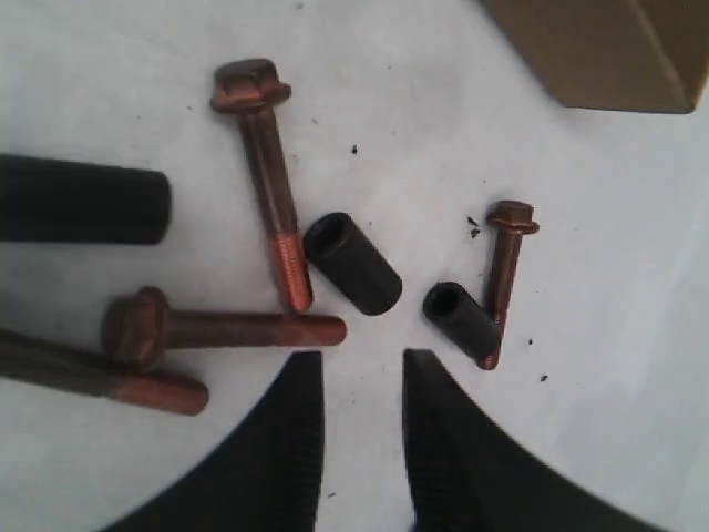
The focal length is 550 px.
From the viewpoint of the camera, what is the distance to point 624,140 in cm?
27.4

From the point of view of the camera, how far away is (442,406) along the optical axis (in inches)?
3.55

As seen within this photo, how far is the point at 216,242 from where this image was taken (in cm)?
15.0

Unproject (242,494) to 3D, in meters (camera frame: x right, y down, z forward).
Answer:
(-0.014, 0.031, 0.067)

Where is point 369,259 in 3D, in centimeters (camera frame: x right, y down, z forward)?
(0.4, 0.5, 16.6)

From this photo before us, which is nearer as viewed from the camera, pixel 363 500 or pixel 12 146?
pixel 12 146

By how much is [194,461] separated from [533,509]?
0.124 meters

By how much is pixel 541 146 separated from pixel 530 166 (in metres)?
0.010

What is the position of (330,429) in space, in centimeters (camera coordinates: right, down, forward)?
(-0.9, 6.6, 19.3)

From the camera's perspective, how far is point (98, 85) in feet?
0.409

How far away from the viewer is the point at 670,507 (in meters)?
0.454

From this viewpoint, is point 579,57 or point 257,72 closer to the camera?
point 257,72

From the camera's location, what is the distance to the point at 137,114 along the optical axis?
0.131m

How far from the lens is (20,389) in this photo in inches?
5.05

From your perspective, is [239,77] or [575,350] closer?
[239,77]

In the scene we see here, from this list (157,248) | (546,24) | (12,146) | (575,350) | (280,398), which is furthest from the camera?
(575,350)

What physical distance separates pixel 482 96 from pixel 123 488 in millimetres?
172

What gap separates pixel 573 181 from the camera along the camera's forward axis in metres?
0.254

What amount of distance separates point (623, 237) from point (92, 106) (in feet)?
0.876

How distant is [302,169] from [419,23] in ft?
0.206

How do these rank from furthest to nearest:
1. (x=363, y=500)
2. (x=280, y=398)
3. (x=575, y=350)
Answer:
(x=575, y=350) → (x=363, y=500) → (x=280, y=398)

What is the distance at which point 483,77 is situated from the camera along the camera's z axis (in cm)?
20.2

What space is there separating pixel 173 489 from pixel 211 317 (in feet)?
0.255
